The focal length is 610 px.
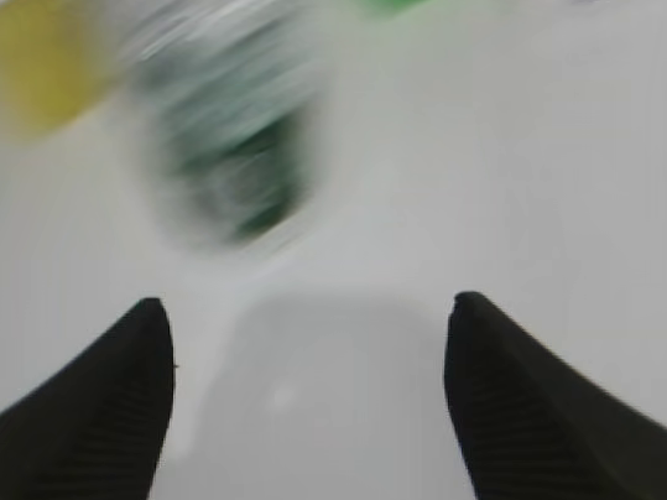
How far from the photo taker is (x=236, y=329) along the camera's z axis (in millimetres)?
190

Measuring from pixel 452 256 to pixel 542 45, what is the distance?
101 mm

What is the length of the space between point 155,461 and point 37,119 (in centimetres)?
17.1

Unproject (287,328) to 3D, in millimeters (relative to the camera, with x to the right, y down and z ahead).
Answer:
(-14, 24, 190)

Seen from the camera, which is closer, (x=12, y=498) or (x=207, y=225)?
(x=12, y=498)

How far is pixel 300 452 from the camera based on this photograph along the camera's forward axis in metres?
0.17

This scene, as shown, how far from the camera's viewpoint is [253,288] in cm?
19.6

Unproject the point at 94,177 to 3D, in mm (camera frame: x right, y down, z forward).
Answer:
(-87, -26, 219)

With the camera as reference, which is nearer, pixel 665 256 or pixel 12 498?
pixel 12 498

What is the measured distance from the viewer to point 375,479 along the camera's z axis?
169 mm

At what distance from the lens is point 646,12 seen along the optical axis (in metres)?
0.24

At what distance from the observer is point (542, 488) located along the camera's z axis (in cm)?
8.0

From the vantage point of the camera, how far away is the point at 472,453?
110 millimetres

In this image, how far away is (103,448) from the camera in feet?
0.28

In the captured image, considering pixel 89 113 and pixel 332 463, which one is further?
pixel 89 113

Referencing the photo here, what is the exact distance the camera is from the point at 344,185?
213 millimetres

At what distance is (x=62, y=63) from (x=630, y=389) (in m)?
0.23

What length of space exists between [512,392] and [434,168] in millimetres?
135

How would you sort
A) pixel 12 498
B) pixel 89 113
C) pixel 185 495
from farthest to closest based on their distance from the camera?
pixel 89 113
pixel 185 495
pixel 12 498

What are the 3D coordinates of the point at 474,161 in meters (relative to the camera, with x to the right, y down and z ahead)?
(0.050, -0.031, 0.215)

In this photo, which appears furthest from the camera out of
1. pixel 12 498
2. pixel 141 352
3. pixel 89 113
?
pixel 89 113

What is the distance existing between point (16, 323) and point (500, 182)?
6.54 inches
